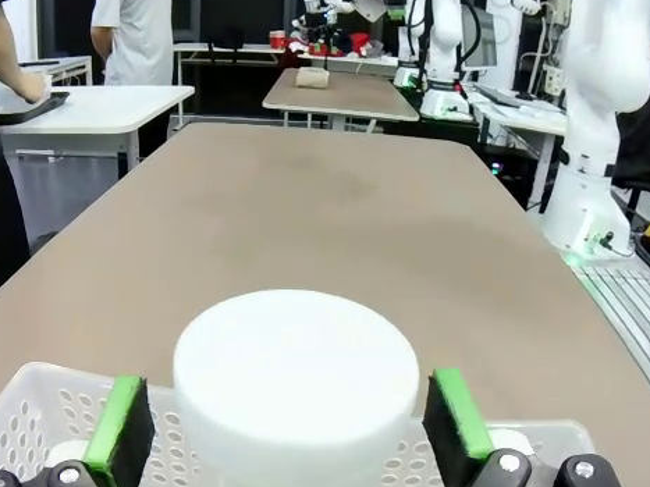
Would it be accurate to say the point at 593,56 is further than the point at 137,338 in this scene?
Yes

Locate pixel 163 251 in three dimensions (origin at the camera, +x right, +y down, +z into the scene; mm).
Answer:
(-166, 8, 500)

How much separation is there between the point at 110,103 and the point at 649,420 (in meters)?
1.320

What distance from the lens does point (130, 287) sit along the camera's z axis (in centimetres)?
43.4

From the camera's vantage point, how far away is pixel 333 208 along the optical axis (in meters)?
0.644

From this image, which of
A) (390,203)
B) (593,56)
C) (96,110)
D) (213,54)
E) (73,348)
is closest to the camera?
(73,348)

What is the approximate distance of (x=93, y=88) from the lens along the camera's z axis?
4.654 ft

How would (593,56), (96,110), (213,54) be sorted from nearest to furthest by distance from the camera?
(593,56), (96,110), (213,54)

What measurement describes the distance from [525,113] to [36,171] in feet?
11.312

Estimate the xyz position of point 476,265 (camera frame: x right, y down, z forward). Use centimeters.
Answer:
(16.6, 2.3, 53.6)

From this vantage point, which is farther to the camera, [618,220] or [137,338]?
[618,220]

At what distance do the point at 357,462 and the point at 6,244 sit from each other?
3.577 ft

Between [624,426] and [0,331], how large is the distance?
1.634ft

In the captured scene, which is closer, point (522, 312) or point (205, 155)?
point (522, 312)

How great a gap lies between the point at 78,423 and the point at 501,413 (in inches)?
10.88

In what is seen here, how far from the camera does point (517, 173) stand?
2.768 meters

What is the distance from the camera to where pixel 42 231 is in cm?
258.4

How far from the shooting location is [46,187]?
3.211 metres

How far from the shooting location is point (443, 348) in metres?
0.399

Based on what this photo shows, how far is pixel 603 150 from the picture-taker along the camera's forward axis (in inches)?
32.39

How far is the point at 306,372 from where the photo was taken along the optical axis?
10.5 centimetres

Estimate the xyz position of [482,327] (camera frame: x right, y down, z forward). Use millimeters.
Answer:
(140, 74, 429)

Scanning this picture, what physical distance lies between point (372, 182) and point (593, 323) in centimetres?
39.5
